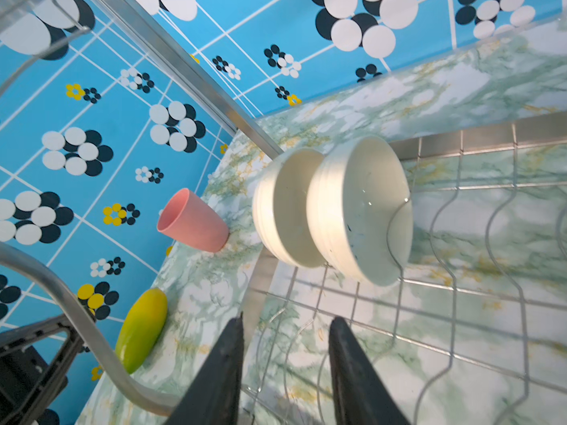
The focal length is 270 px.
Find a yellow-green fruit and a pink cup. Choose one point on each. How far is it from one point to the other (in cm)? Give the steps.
Yellow-green fruit: at (147, 317), depth ~ 44.8 cm
Pink cup: at (189, 221), depth ~ 44.0 cm
Gap in the image plane ~ 16.7 cm
Depth gap = 44.8 - 44.0 = 0.8 cm
Straight-line distance = sqrt(gap in the image plane**2 + depth gap**2) = sqrt(16.7**2 + 0.8**2) = 16.7 cm
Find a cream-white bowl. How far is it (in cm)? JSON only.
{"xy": [363, 253], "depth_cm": 21.4}
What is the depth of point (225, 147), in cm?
81.8
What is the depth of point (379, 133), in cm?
39.6
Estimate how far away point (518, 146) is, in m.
0.26
